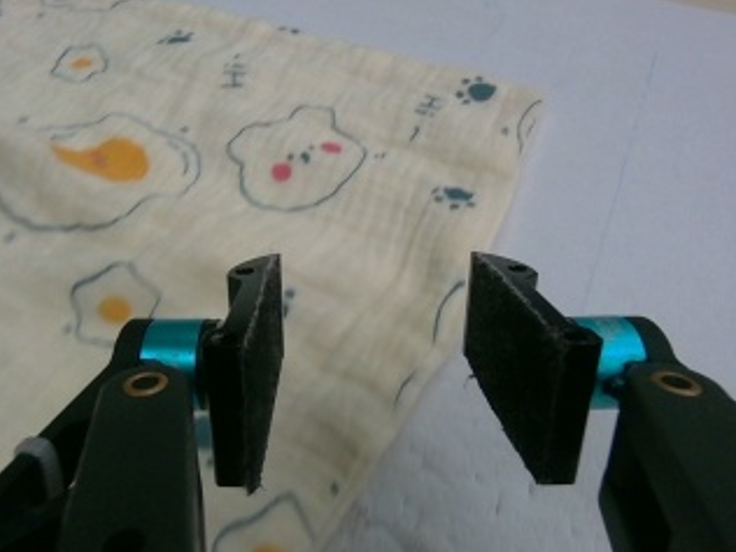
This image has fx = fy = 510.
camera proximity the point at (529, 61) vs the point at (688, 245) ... The point at (688, 245).
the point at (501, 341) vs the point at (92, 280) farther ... The point at (92, 280).
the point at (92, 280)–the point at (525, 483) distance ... 14.7cm.
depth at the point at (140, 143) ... 20.2cm.
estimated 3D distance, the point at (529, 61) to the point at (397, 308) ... 14.5cm.
